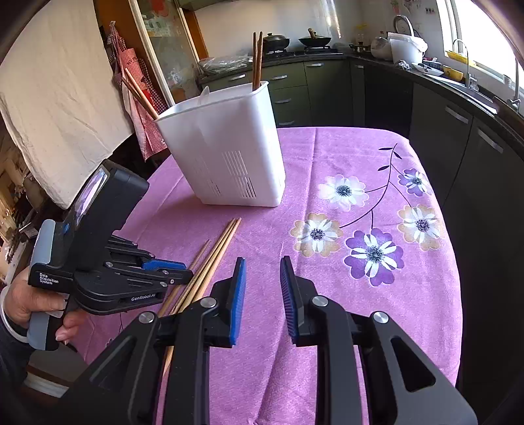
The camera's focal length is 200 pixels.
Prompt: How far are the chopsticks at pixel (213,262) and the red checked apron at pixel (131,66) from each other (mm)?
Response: roughly 1319 millimetres

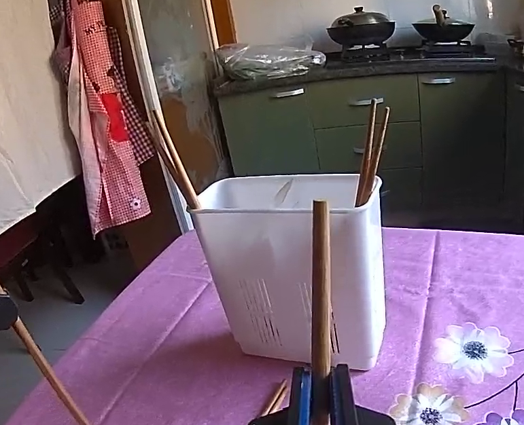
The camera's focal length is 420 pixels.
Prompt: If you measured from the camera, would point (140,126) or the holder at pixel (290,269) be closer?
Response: the holder at pixel (290,269)

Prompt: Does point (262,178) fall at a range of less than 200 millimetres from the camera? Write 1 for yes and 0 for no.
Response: 0

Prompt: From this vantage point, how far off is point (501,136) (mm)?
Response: roughly 1655 millimetres

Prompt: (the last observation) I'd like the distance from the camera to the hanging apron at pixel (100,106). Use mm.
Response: roughly 1247 millimetres

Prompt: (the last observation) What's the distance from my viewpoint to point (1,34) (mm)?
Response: roughly 985 millimetres

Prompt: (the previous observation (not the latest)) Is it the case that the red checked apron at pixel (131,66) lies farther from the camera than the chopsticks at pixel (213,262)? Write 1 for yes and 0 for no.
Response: 1

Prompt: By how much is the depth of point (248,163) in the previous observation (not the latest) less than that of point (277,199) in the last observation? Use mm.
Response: 125 millimetres

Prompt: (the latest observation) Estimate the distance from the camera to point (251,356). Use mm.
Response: roughly 383 millimetres

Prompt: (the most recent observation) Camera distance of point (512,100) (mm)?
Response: roughly 1490 millimetres

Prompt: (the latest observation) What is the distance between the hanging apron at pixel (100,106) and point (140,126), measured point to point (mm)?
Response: roughly 156 millimetres

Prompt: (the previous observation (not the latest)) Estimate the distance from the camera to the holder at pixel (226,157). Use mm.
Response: roughly 227 millimetres

